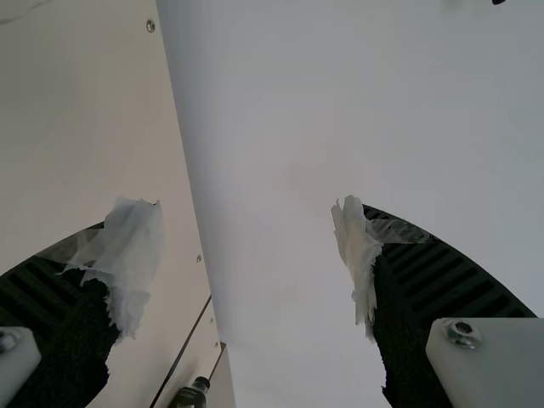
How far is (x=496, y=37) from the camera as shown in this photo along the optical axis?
1.166 ft

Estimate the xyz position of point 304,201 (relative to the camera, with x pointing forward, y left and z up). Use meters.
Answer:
(0.560, -0.055, -0.005)

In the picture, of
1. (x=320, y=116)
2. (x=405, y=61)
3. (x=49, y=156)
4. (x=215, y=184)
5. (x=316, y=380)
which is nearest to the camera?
(x=49, y=156)

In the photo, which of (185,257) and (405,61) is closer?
(405,61)

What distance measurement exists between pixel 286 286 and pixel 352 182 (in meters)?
0.30

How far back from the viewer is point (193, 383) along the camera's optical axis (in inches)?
30.42

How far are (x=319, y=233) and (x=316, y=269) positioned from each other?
9.5cm

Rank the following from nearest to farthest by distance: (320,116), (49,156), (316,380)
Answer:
(49,156), (320,116), (316,380)

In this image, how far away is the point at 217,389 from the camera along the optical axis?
986 mm

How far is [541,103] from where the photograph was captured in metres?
0.38

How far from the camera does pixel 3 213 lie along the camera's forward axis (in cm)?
27.5

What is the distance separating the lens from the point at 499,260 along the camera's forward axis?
0.51m

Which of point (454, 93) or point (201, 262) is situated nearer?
point (454, 93)

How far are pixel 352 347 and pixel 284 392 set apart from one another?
0.39 meters

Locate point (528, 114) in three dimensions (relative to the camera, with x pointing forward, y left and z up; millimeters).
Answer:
(388, -303, 100)

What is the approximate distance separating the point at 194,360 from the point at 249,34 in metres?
0.70

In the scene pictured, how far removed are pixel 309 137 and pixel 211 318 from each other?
0.53 meters

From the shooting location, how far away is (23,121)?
0.885 feet

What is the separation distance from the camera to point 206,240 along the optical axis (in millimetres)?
707

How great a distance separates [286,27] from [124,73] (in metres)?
0.20

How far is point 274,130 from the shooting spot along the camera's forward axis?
50.0 cm

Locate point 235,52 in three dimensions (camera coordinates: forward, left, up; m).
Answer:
(0.441, 0.048, 0.195)

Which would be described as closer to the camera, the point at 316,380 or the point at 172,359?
the point at 172,359
